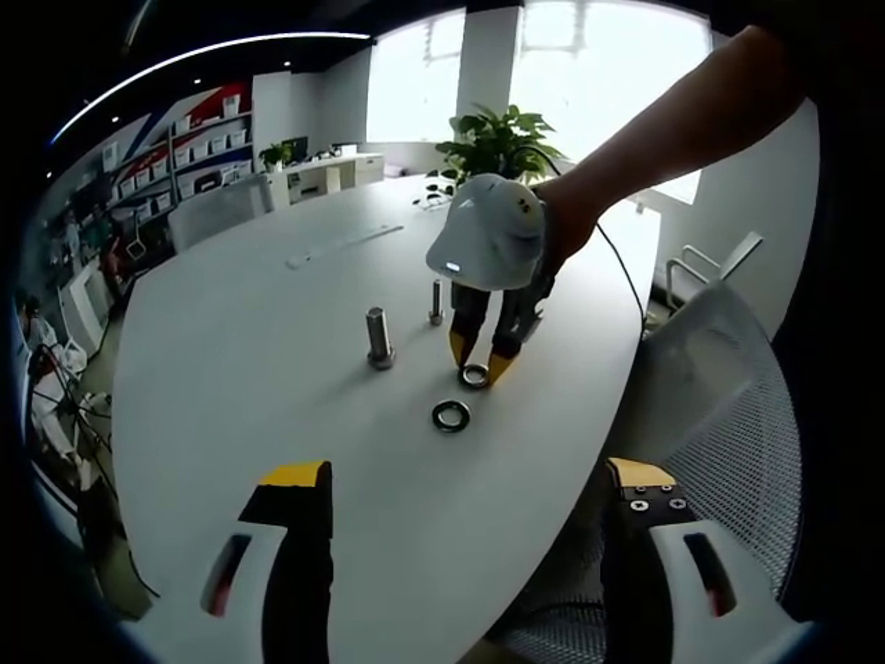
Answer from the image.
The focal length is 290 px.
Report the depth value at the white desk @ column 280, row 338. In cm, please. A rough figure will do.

34 centimetres

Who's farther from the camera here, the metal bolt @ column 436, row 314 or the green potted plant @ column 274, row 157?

The green potted plant

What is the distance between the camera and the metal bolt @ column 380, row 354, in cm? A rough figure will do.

31 centimetres

